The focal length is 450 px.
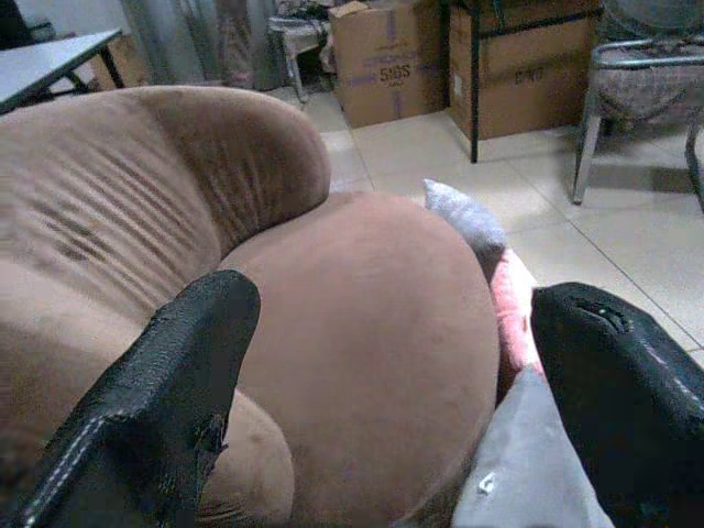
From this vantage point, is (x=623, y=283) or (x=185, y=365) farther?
(x=623, y=283)

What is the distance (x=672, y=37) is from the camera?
1356 mm

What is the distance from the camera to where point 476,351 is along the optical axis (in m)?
0.641

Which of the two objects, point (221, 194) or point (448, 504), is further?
point (221, 194)

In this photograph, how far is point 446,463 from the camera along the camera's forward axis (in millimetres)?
542

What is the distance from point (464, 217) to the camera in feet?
3.067

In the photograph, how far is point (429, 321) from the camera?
2.182ft

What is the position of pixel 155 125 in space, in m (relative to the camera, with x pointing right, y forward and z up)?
(-0.361, 0.826, 0.256)

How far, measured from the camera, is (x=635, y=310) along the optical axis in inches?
3.09

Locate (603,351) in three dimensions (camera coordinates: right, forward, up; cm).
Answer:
(4.2, 7.5, -1.4)

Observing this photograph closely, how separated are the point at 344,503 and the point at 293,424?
116 mm

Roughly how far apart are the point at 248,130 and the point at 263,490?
701 mm

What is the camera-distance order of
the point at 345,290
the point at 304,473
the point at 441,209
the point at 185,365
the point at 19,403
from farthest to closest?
the point at 441,209, the point at 345,290, the point at 304,473, the point at 19,403, the point at 185,365

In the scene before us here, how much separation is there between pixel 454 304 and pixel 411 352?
0.396 ft

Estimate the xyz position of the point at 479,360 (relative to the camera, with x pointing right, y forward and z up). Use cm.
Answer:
(17.7, 63.2, -13.3)

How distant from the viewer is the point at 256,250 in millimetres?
920

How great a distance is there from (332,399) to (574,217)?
1.191 m

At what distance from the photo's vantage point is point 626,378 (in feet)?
0.228

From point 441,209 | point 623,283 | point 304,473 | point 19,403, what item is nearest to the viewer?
point 19,403

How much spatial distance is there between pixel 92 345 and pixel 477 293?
551 mm

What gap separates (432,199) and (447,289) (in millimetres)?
352

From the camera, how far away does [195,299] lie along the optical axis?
0.265 ft

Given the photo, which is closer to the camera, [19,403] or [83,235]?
[19,403]
